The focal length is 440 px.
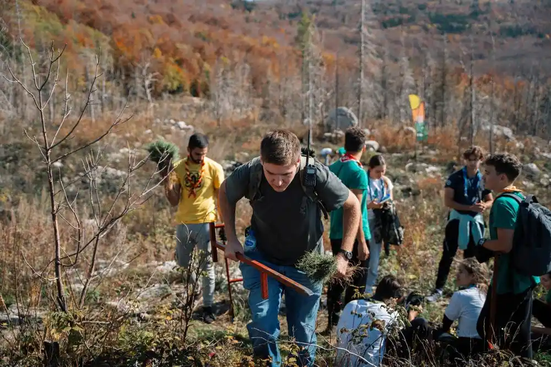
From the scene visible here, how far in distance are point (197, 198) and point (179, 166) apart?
356mm

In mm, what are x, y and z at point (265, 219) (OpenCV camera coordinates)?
(-61, 227, 2787)

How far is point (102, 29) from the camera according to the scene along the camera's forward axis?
5941cm

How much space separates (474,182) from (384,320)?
8.91 feet

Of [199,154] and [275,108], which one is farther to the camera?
[275,108]

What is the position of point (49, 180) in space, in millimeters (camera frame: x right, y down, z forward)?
(-1332, -18, 2619)

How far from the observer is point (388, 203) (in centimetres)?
481

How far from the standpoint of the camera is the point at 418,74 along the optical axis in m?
62.8

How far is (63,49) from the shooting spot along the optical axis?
2592 millimetres

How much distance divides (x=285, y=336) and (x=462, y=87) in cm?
6694

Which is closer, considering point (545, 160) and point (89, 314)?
point (89, 314)

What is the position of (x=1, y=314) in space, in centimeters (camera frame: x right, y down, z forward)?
(-242, 116, 392)

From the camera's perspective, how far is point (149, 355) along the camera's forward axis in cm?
266

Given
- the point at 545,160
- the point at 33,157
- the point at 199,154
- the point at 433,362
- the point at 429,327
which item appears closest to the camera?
the point at 433,362

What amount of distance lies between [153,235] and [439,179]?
879cm

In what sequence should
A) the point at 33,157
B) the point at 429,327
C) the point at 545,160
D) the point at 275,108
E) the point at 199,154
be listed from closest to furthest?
1. the point at 429,327
2. the point at 199,154
3. the point at 33,157
4. the point at 545,160
5. the point at 275,108

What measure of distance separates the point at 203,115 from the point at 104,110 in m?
6.43

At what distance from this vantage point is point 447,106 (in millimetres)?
48344

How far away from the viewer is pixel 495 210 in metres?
3.06

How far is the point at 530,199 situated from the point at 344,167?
1.45 meters

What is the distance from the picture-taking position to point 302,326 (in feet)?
9.26

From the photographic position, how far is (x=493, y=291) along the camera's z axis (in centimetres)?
310

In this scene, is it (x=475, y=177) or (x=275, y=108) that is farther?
(x=275, y=108)
